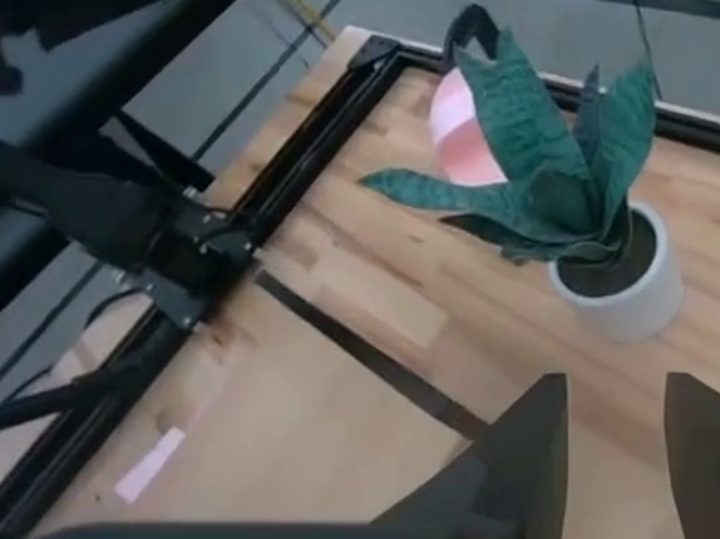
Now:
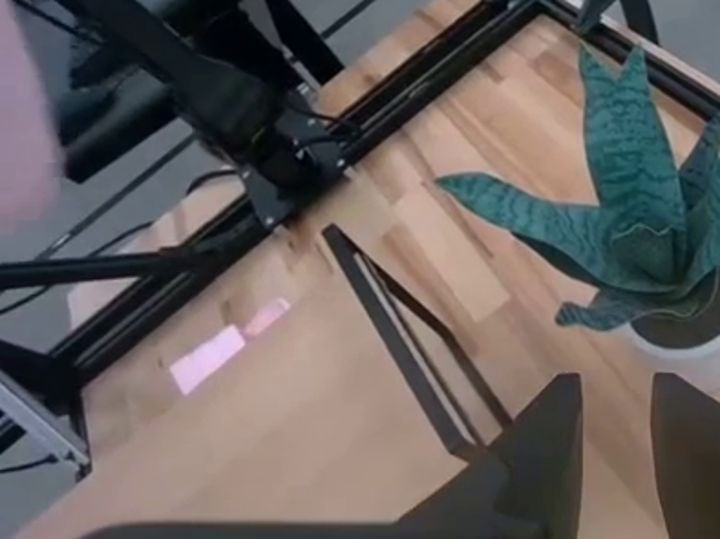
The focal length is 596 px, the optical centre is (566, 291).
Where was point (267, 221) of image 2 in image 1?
[185, 322]
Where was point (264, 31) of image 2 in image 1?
[132, 152]
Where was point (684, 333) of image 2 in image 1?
[612, 280]
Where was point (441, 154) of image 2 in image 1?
[345, 212]
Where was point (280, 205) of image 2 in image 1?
[194, 303]
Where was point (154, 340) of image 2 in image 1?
[86, 478]
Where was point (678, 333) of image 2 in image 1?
[607, 281]
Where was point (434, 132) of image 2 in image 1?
[333, 195]
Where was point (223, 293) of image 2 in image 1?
[154, 406]
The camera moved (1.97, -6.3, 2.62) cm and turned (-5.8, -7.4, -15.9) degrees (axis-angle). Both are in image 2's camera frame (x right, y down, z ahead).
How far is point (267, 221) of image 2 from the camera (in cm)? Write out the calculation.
In image 1: (185, 322)
Lens distortion: small
Corrected for the turn = (185, 322) rotated by (5.8, 7.4, 15.9) degrees = (296, 173)
Shift in y = 173 - 221 = -48 px
Pixels from centre = 173 - 291 = -118 px
Depth = (focal length * move down - pixels from centre * move ahead) / shift = (596 * (-6.3) - (-118) * 2.62) / (-48) = (-3754.8 - (-309.16)) / (-48) = -3445.64 / (-48) = 71.8 cm
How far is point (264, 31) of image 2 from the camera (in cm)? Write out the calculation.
In image 1: (132, 152)
Lens distortion: small
Corrected for the turn = (132, 152) rotated by (5.8, 7.4, 15.9) degrees = (285, 0)
Shift in y = 0 - 31 = -31 px
Pixels from centre = 0 - 291 = -291 px
Depth = (focal length * move down - pixels from centre * move ahead) / shift = (596 * (-6.3) - (-291) * 2.62) / (-31) = (-3754.8 - (-762.42)) / (-31) = -2992.38 / (-31) = 96.5 cm
